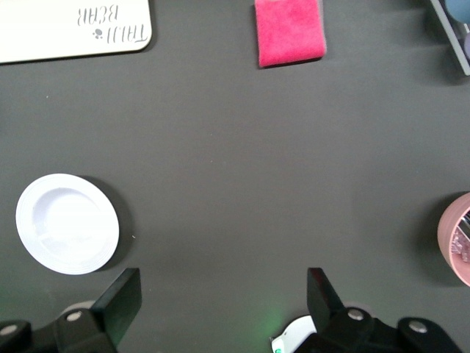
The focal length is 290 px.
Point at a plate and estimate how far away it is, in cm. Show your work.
Location: (67, 223)
Endpoints: (28, 185), (105, 262)
Apparent size = √((105 − 28)² + (262 − 185)²) = 109 px
Real size ≈ 22.2 cm
Distance = focal length × real size / apparent size = 290 × 22.2 / 109 = 59.1 cm
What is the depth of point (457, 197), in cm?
56.1
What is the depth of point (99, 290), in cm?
65.0
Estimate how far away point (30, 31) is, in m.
0.546
